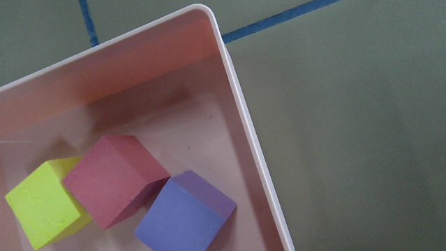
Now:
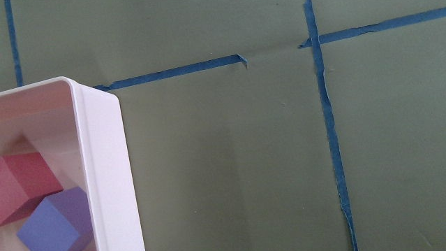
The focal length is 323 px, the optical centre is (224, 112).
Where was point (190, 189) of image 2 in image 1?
[340, 151]
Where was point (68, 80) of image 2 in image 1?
[207, 9]
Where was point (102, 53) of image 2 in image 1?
hidden
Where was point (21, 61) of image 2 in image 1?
[99, 31]
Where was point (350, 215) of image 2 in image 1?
out of view
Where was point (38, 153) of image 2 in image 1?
[132, 136]
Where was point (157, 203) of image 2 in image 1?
[298, 175]
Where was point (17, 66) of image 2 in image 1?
[94, 37]
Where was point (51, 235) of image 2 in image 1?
[184, 228]
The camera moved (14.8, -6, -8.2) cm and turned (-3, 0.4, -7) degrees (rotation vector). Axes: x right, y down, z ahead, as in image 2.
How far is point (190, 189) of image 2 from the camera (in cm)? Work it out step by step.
Same point in image 1: (340, 151)
Lens distortion: small
Without the rotation = (340, 151) rotated by (3, -0.4, 7) degrees = (332, 147)
Shift in x = 332 − 190 = 142 px
Pixels from centre = 332 − 224 = 108 px
Depth = (focal length × move right − pixels from centre × move ahead) ÷ shift = (323 × 14.8 − 108 × (-8.2)) ÷ 142 = (4780.4 − (-885.6)) ÷ 142 = 5666 ÷ 142 = 39.9 cm
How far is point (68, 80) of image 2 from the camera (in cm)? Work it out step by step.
Same point in image 1: (207, 9)
Lens distortion: small
Without the rotation = (207, 9) rotated by (3, -0.4, 7) degrees = (218, -11)
Shift in x = 218 − 68 = 150 px
Pixels from centre = 218 − 224 = -6 px
Depth = (focal length × move right − pixels from centre × move ahead) ÷ shift = (323 × 14.8 − (-6) × (-8.2)) ÷ 150 = (4780.4 − 49.2) ÷ 150 = 4731.2 ÷ 150 = 31.5 cm
